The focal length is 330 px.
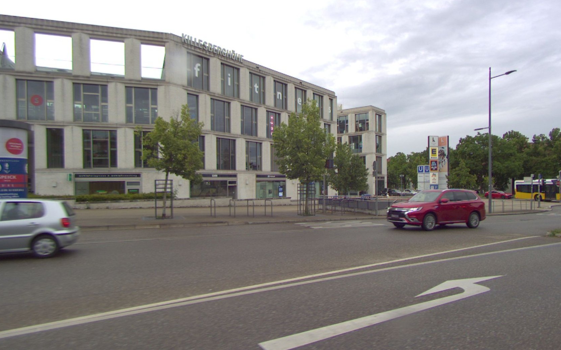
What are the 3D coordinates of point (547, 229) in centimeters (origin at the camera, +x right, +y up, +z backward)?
(920, -182, -1138)

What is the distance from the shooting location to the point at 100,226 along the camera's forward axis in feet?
27.5

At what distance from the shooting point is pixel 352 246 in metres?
8.73

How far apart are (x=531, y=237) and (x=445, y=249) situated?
4.01 m

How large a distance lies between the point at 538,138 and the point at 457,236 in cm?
8548

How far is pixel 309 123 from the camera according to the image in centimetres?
1830

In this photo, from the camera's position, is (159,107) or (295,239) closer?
(295,239)

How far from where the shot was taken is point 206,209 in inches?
808

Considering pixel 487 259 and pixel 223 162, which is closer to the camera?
pixel 487 259

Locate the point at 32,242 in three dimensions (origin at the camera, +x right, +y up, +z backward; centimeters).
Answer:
(-582, -152, -768)

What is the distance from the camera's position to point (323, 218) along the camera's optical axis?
57.1 feet

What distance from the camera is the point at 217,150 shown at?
3611cm

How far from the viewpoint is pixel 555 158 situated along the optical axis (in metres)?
77.8

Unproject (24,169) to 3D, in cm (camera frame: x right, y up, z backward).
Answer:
(-1128, 22, -1446)

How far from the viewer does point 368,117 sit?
6248 cm

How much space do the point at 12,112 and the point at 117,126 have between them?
26.4ft

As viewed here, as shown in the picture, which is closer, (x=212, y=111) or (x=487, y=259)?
(x=487, y=259)

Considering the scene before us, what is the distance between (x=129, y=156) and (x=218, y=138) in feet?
30.7

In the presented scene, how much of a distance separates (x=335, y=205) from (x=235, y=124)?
18.1 meters

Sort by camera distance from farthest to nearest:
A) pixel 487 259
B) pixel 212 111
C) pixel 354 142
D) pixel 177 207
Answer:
pixel 354 142
pixel 212 111
pixel 177 207
pixel 487 259

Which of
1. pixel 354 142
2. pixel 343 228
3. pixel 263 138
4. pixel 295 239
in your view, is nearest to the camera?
pixel 295 239

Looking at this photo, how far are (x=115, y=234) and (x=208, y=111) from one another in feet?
80.5

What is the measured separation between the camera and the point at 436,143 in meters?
53.6
